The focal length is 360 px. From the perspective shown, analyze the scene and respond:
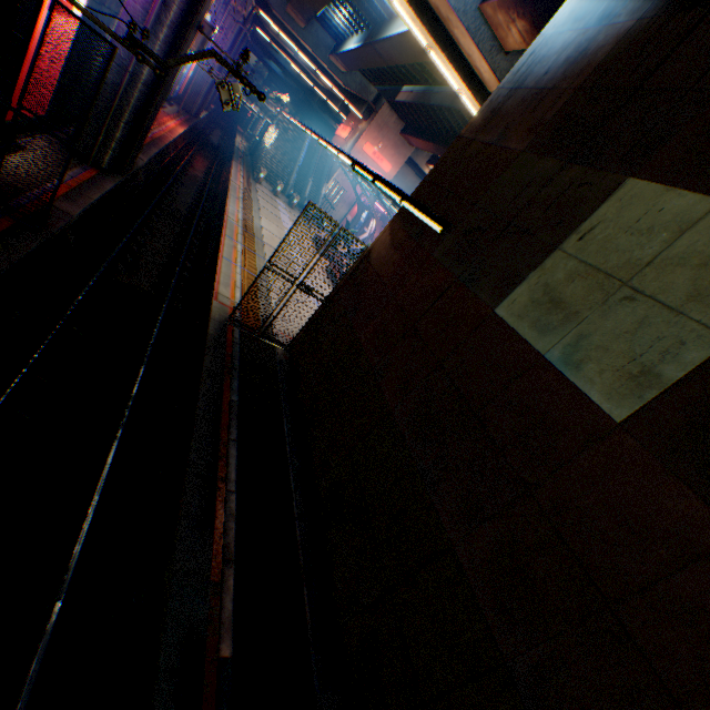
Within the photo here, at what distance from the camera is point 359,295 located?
1122 centimetres

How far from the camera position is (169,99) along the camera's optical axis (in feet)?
115

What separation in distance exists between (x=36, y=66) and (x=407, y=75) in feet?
101

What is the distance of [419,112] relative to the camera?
120 feet

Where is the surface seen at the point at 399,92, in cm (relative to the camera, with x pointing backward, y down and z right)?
(-3981, -2942, 504)

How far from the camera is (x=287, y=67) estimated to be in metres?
65.9

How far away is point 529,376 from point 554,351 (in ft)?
1.79

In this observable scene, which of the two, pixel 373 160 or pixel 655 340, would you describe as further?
pixel 373 160

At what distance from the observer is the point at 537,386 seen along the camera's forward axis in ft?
18.5

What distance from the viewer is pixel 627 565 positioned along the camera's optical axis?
4.00m

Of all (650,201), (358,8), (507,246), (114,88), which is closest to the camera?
(650,201)

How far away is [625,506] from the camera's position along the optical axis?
13.9 feet

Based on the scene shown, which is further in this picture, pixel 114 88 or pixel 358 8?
pixel 358 8

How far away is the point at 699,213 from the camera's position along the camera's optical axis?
4.93 meters

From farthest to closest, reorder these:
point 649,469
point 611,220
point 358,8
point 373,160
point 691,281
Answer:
point 373,160
point 358,8
point 611,220
point 691,281
point 649,469

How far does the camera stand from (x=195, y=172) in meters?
28.2

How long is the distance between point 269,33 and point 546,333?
61413mm

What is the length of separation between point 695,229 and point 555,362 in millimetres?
2500

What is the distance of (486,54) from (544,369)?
15.7m

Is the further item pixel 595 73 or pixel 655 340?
pixel 595 73

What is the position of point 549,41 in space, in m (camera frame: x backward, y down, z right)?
(-9.22, -8.14, 5.06)

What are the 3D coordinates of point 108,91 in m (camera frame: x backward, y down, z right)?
(-13.06, -9.69, -9.08)

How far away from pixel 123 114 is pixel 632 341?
1777 centimetres
